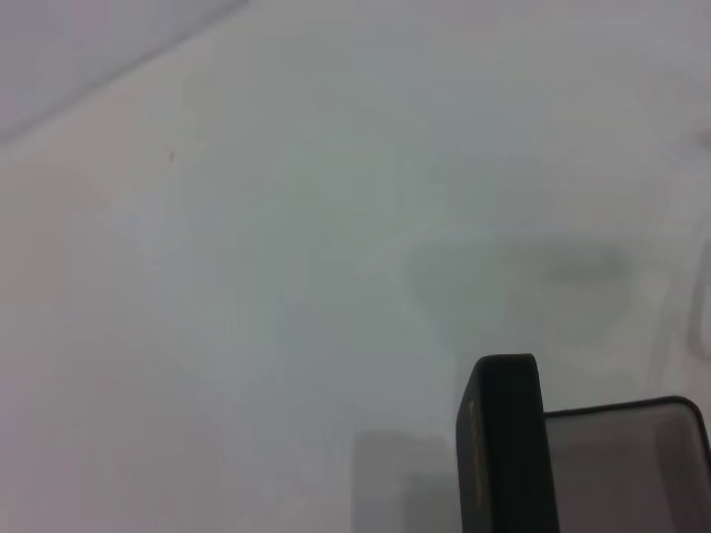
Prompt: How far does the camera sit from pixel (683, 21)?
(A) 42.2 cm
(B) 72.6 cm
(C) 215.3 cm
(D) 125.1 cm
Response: (A)

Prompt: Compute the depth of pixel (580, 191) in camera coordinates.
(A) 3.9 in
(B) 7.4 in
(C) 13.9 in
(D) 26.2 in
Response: (C)

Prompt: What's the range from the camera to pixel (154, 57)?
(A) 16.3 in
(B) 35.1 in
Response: (A)

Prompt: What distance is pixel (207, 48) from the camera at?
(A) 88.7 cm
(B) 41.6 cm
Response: (B)

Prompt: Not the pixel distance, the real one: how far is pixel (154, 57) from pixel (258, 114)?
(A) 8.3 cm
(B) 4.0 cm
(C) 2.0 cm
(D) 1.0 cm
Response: (A)

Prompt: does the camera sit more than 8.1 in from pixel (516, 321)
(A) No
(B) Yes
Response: (B)

